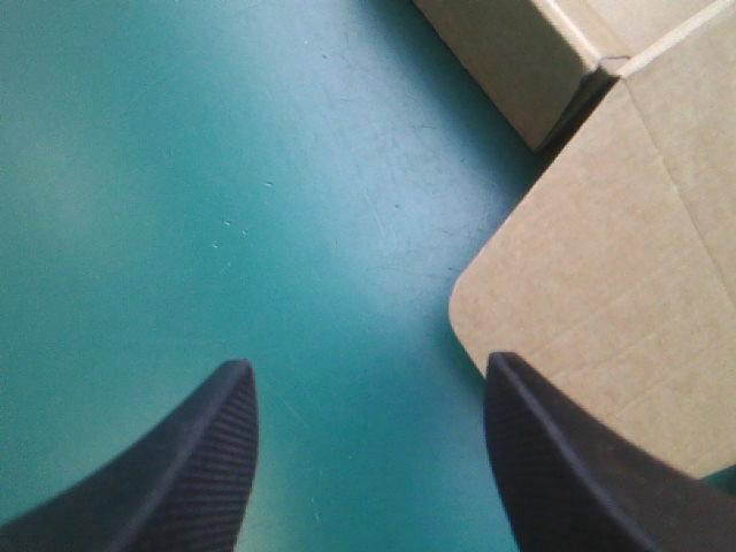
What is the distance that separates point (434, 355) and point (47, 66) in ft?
0.84

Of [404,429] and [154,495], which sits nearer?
[154,495]

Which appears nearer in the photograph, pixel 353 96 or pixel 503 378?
pixel 503 378

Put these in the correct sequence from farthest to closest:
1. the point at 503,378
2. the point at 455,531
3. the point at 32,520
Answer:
the point at 455,531 > the point at 503,378 > the point at 32,520

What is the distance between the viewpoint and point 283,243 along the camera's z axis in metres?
0.29

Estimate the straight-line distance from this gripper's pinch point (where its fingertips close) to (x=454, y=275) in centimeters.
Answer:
17.0

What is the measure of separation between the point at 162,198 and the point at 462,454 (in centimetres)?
19.8

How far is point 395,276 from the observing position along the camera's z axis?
28.4cm

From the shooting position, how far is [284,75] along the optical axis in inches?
11.90

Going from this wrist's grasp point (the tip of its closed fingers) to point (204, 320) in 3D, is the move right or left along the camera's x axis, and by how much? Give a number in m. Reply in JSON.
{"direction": "left", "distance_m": 0.082}

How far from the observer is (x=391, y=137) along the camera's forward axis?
0.29 m

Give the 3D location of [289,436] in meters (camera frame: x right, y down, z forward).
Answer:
(-0.036, 0.092, 0.278)

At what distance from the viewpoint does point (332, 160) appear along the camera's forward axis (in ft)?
0.97

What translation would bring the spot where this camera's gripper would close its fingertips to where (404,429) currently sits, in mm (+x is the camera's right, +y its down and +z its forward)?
(18, 56, 155)

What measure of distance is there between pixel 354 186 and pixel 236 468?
0.663ft

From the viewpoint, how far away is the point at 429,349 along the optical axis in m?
0.28

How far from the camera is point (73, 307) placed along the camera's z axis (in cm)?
29.3

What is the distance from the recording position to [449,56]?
298 mm

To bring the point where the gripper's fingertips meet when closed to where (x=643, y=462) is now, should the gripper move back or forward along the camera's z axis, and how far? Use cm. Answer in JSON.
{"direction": "back", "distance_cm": 4.4}

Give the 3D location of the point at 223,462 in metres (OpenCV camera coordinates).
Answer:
(-0.023, 0.036, 0.096)

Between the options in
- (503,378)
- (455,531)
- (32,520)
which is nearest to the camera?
(32,520)

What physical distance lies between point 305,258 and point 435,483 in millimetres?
125

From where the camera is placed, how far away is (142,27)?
31.1 cm

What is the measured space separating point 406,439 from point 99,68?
0.25 metres

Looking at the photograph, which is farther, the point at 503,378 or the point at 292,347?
the point at 292,347

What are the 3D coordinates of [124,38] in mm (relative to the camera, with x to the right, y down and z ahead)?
(-129, -113, 311)

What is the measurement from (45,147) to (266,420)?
185mm
